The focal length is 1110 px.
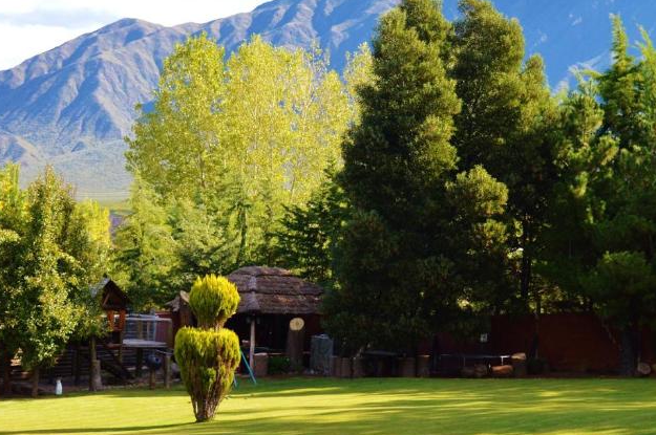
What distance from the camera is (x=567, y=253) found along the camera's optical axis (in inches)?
1557

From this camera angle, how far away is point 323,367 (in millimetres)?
40351

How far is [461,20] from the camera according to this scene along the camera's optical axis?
141 feet

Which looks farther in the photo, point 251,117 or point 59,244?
point 251,117

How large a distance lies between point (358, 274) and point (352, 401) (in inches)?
415

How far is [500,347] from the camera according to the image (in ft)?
138

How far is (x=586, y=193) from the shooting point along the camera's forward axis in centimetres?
3893

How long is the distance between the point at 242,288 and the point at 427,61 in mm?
10578

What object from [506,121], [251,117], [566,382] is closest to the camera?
[566,382]

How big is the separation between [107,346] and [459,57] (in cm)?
1694

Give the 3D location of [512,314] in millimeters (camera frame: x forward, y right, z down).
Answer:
(40860, 6837, 3612)

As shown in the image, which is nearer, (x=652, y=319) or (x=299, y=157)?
(x=652, y=319)

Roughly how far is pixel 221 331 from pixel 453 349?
19.2 metres

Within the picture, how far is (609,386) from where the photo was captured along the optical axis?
32.4 metres

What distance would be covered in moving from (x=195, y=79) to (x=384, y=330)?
2657cm

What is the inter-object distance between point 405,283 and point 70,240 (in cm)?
1137

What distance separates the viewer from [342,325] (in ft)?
126

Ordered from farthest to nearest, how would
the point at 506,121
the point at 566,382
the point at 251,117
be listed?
the point at 251,117, the point at 506,121, the point at 566,382

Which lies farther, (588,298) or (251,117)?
(251,117)

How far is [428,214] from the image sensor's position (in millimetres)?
38921

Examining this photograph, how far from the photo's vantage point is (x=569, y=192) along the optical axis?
38856 mm

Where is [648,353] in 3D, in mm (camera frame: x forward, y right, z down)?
(38524, 11205, 4776)

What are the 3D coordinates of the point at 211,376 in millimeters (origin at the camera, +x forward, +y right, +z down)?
(24302, -2544, 3487)
